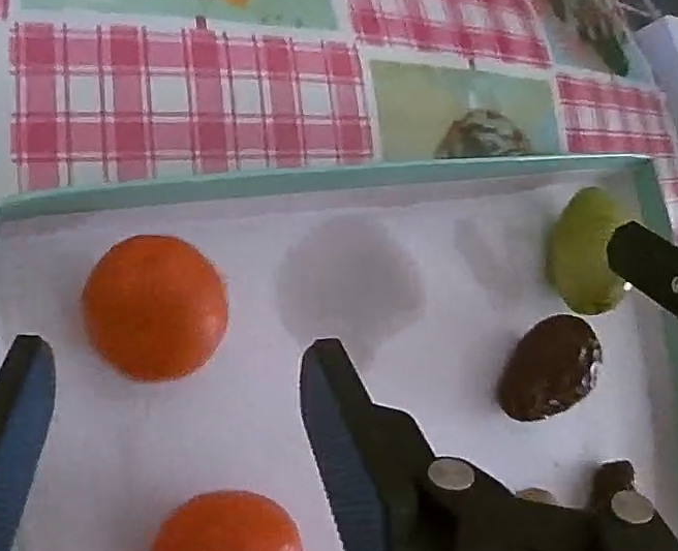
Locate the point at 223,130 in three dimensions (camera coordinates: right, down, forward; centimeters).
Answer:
(-3.5, -4.5, 19.1)

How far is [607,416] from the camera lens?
0.275 m

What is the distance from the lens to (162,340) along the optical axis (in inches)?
5.84

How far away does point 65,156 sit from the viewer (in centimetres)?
16.3

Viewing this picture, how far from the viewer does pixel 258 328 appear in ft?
0.613

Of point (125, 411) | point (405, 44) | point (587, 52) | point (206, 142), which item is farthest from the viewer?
point (587, 52)

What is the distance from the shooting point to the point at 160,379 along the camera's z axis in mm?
154

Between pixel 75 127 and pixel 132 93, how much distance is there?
2.1 cm

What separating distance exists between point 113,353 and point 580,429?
0.205m

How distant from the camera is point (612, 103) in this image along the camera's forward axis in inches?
12.67

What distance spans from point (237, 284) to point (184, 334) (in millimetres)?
38

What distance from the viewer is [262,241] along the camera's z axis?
192 mm

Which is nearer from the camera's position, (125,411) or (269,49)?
(125,411)

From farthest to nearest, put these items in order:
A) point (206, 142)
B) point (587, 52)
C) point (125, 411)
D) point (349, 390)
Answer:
1. point (587, 52)
2. point (206, 142)
3. point (125, 411)
4. point (349, 390)

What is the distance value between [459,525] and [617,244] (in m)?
0.167

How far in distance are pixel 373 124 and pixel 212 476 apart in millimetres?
130

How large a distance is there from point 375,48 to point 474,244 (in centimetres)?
8.3

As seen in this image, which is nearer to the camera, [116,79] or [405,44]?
[116,79]

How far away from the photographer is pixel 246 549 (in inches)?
5.59

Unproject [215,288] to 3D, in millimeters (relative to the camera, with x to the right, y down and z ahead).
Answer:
(-30, 3, 154)

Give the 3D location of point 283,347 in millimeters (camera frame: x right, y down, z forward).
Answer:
(-16, 22, 190)

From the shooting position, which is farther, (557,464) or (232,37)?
(557,464)

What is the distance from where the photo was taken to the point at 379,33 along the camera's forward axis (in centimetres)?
23.2
